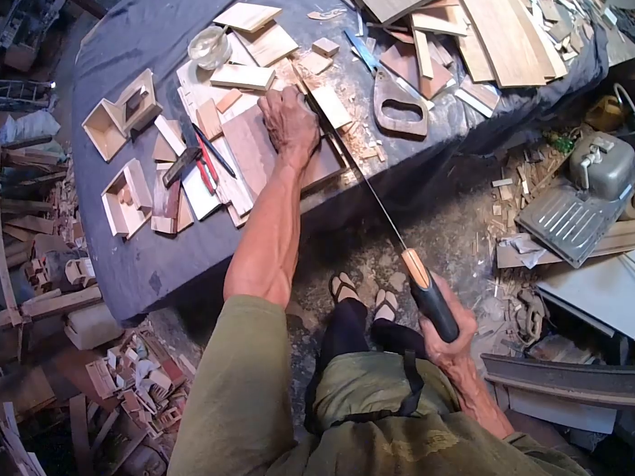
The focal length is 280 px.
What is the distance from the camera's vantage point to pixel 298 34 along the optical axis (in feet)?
1.614

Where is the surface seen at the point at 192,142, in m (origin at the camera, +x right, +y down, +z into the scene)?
(-0.241, -0.180, 0.472)

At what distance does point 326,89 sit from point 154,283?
53.9 cm

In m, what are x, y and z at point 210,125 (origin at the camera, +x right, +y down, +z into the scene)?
(-0.211, -0.215, 0.481)

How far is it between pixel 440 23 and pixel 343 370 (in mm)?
763

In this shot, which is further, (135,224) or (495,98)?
(135,224)

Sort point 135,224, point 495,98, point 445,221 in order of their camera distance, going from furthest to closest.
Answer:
point 445,221 → point 135,224 → point 495,98

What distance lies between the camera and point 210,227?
517mm

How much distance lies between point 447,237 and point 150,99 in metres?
1.246

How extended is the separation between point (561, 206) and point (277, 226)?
4.504ft

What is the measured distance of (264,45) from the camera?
0.472 meters

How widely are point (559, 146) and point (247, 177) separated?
158.1 cm

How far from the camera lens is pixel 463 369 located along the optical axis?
0.317 m

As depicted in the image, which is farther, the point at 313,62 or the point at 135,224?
the point at 135,224

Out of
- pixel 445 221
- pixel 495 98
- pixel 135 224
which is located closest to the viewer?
pixel 495 98

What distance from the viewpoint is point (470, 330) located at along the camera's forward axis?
0.301 metres

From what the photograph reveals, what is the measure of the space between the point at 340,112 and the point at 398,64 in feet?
0.572

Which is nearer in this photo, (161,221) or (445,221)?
(161,221)

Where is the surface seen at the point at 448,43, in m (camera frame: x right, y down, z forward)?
(0.268, -0.416, 0.435)

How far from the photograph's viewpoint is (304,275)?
52.46 inches

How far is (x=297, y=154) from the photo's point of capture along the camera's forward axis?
1.282ft

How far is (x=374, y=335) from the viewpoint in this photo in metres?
1.214

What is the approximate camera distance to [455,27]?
39.1 centimetres
